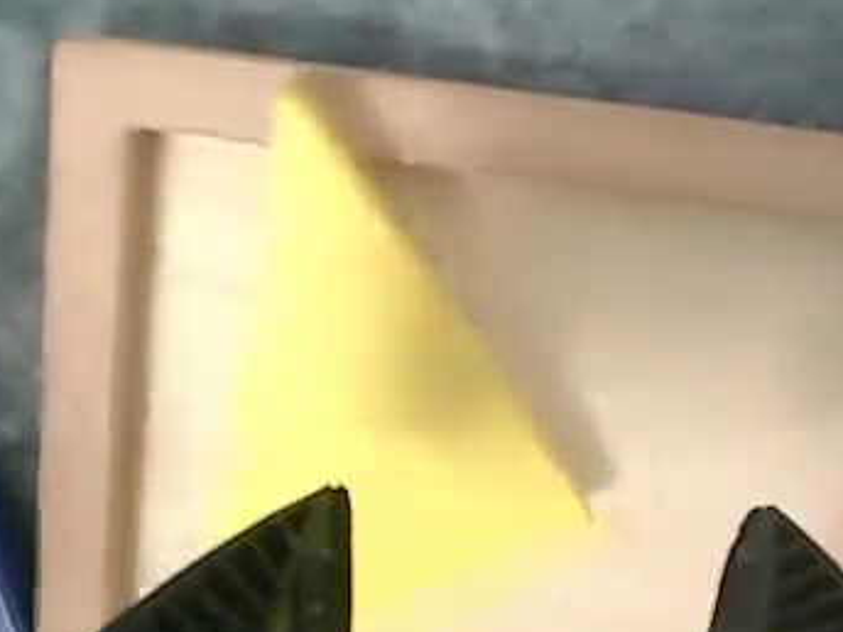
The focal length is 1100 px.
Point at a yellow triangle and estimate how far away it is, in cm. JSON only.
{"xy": [373, 390], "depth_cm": 14.6}
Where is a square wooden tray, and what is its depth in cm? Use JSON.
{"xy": [738, 314], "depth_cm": 14.4}
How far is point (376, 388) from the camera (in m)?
0.15
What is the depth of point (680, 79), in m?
0.14
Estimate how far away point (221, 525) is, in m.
0.16
